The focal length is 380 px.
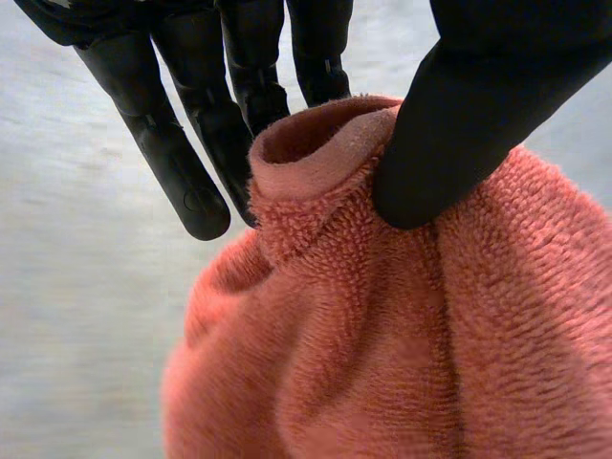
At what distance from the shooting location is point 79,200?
60.2cm

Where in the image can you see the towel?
(403, 335)

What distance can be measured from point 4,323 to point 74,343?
0.308 ft

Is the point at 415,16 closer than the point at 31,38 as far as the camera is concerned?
No

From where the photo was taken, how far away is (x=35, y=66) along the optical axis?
2.214ft

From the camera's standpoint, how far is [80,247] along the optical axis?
0.574m

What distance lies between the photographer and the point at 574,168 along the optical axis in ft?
3.177

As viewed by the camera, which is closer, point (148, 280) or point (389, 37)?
point (148, 280)

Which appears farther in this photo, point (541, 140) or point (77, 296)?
point (541, 140)

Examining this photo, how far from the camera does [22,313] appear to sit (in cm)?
52.0

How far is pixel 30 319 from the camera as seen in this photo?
1.705 feet

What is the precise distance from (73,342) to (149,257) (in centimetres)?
15.7

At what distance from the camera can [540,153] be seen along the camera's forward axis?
0.957 metres

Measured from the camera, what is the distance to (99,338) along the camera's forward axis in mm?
533

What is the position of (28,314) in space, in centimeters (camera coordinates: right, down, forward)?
(-39.1, 11.4, 52.2)

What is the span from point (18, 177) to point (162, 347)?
14.05 inches

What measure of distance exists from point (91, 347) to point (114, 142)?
0.350 m

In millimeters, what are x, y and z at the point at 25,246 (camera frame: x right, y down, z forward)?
(-420, 20, 554)
